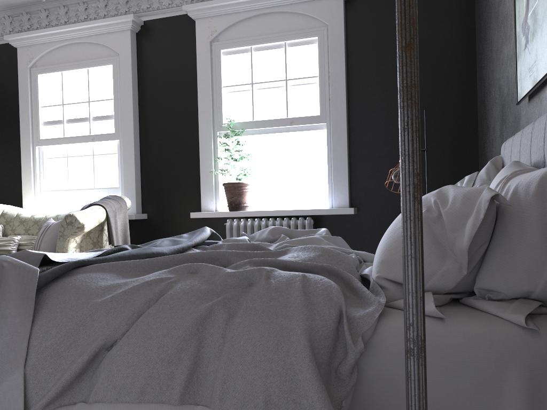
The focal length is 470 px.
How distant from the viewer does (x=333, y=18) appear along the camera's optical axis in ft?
17.7

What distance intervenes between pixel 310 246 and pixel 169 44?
4.88 metres

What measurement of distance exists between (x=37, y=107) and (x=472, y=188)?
665 cm

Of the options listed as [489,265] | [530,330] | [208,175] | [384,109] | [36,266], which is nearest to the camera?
[530,330]

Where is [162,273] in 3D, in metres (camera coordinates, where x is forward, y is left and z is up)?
(1.88, 0.44, -0.23)

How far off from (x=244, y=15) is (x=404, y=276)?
219 inches

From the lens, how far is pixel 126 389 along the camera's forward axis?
150cm

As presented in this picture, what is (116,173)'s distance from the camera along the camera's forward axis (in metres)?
6.39

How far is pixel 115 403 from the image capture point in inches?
59.1

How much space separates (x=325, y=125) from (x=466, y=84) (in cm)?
159

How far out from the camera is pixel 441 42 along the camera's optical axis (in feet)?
17.1

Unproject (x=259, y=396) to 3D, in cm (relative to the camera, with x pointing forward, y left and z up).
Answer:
(133, 4, -51)

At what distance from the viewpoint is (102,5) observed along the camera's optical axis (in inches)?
250

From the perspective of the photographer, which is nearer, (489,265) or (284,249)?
(489,265)

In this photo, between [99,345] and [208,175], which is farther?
[208,175]

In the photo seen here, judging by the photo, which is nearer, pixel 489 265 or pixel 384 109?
pixel 489 265

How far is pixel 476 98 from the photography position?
5108mm

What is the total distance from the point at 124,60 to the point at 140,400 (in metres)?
5.60

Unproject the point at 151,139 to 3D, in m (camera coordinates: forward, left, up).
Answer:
(6.26, 1.61, 0.99)

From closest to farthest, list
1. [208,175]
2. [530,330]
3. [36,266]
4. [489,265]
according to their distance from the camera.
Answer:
1. [530,330]
2. [489,265]
3. [36,266]
4. [208,175]

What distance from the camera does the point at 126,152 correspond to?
6213mm

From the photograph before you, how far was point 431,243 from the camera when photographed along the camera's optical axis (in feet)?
5.25

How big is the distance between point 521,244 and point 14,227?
20.2 ft
